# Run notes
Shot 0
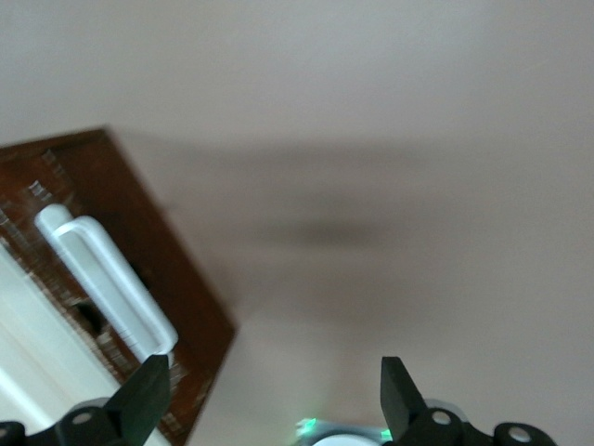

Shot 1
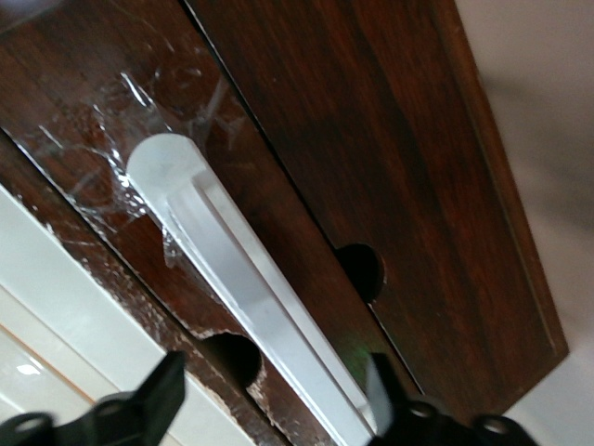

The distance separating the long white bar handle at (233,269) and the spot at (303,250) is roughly 0.040 metres.
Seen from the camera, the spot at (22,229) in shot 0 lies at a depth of 0.322 metres.
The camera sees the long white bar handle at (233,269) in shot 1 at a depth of 0.164 metres.
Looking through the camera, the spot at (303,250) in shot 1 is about 0.185 metres away.
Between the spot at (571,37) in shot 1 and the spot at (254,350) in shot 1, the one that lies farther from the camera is the spot at (254,350) in shot 1.
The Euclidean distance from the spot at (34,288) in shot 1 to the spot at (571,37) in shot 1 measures 0.263 metres.
